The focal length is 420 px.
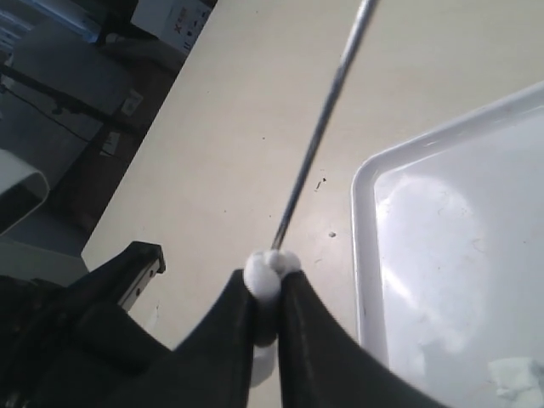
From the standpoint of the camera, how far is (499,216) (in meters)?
0.286

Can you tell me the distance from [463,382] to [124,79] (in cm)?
197.6

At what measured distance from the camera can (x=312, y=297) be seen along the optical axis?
0.098m

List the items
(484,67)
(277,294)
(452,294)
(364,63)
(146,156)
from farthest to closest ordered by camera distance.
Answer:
(146,156)
(364,63)
(484,67)
(452,294)
(277,294)

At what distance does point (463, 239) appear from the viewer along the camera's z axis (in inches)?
11.70

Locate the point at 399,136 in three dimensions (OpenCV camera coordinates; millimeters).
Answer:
(117, -45, 381)

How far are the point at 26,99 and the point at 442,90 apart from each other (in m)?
1.796

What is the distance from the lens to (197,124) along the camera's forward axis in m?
0.723

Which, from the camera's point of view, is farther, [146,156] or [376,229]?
[146,156]

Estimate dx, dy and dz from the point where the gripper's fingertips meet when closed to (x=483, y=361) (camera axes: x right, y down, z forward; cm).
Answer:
(13.0, 7.5, 13.7)

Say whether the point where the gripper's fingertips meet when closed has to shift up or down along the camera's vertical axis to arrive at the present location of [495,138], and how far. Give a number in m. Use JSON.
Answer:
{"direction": "up", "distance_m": 0.067}

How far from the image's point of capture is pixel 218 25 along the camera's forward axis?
2.787 feet

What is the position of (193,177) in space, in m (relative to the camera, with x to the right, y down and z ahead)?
(-0.121, -0.014, 0.653)

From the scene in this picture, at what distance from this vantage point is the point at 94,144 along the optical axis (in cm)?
189.3

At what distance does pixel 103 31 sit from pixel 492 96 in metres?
2.260

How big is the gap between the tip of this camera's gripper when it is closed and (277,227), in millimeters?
332

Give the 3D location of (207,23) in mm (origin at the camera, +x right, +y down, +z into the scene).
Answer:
(-135, -349, 902)

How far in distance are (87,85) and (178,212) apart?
1492 millimetres

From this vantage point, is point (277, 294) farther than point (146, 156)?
No

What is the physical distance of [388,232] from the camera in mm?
344

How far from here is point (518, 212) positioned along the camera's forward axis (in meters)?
0.278

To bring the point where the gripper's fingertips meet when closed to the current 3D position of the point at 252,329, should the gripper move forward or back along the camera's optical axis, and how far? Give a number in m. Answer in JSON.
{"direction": "back", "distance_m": 0.030}

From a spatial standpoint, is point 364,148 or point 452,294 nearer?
point 452,294

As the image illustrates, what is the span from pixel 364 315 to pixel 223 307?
254 mm

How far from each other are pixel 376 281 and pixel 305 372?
0.913 ft

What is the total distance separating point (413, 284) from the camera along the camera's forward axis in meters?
0.310

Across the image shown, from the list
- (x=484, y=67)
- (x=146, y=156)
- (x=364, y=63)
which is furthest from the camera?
(x=146, y=156)
